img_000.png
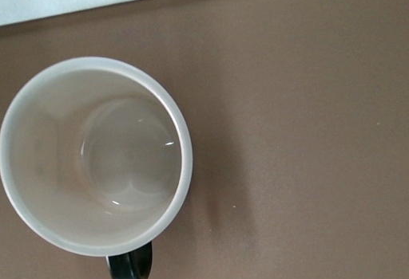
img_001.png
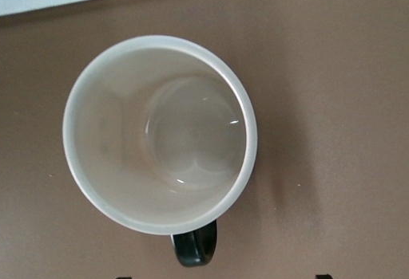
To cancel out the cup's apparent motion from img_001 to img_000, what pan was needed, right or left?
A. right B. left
B
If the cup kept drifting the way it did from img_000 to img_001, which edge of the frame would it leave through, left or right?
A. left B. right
B
